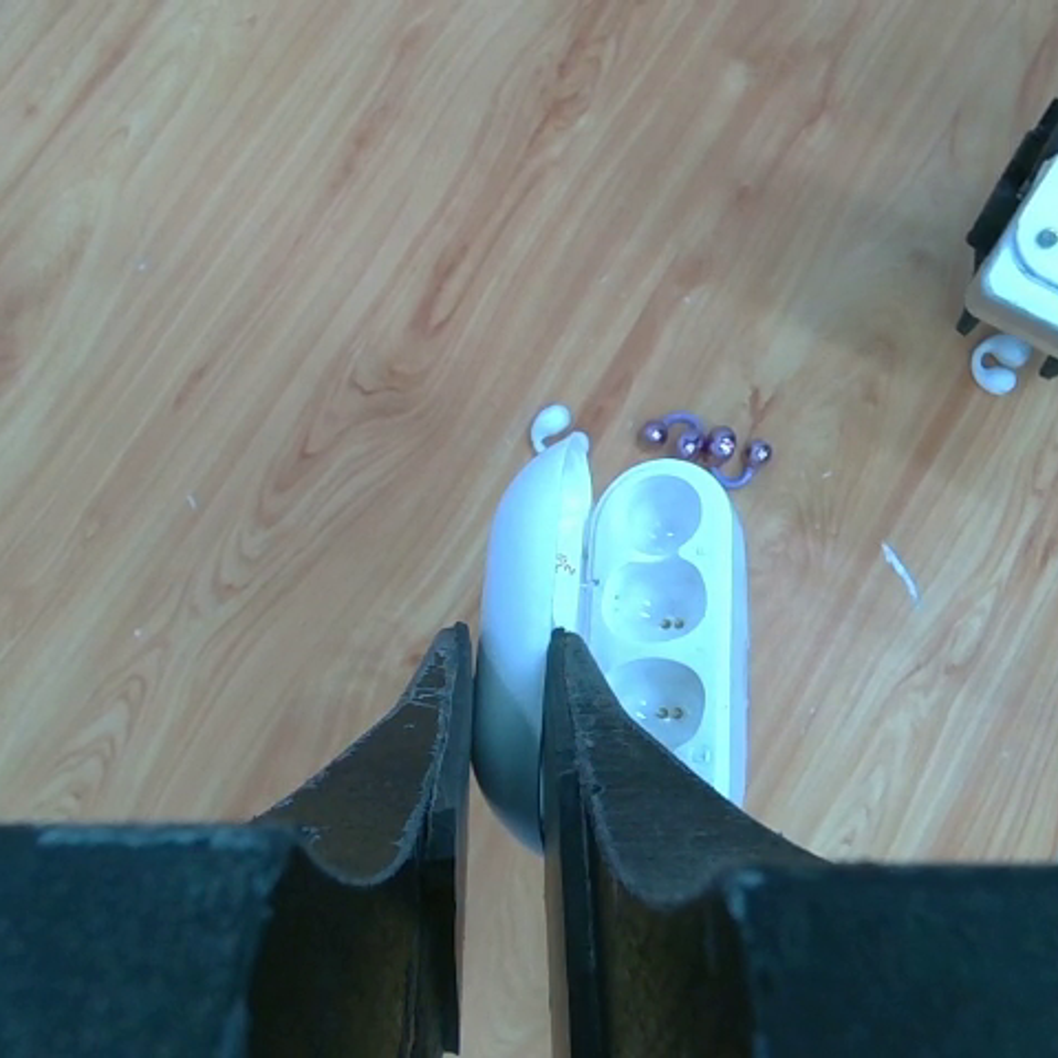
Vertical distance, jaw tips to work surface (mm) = 275
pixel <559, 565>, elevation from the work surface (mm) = 286
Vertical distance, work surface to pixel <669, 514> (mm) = 271
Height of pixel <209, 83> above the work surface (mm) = 0
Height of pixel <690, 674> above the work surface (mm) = 278
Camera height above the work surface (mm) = 424
